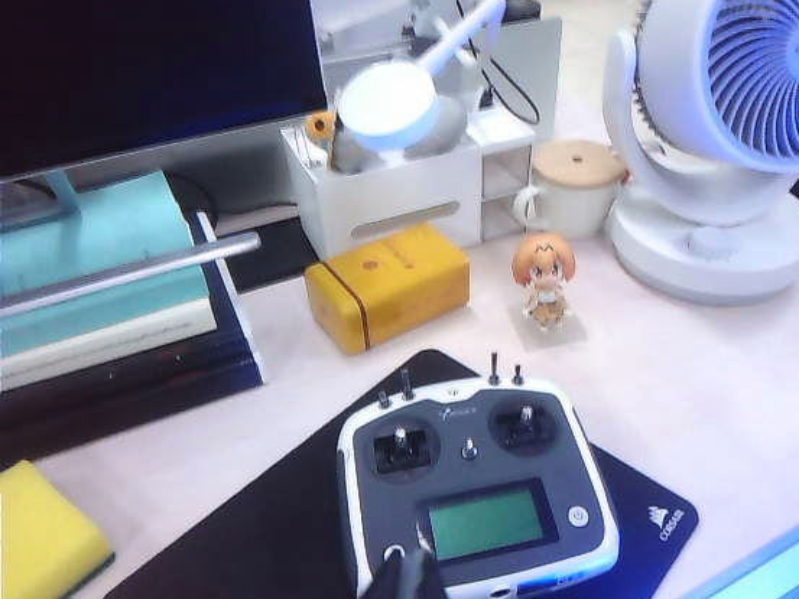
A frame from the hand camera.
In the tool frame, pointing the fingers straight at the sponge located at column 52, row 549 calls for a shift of 26.3 cm left and 26.5 cm down.
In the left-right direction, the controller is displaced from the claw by 0.6 cm right.
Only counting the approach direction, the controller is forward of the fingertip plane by 26.3 cm.
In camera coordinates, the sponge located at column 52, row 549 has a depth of 42.0 cm.
